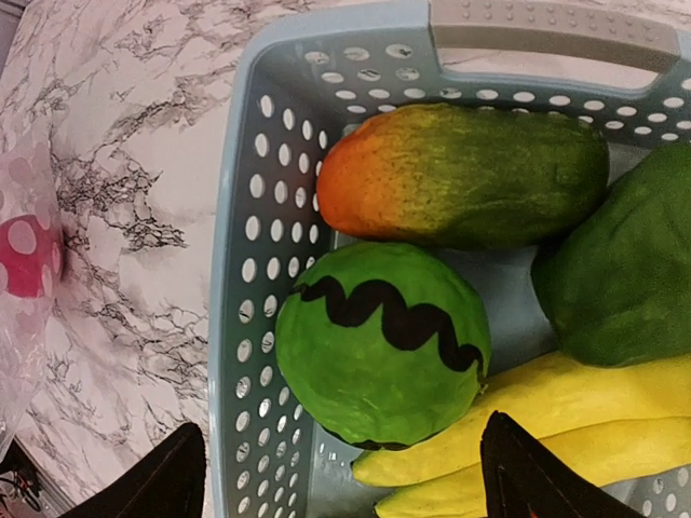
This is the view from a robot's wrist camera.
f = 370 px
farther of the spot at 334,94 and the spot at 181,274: the spot at 181,274
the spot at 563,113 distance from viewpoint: 12.4 cm
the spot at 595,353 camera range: 10.3 cm
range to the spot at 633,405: 10.4 cm
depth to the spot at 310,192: 16.2 cm
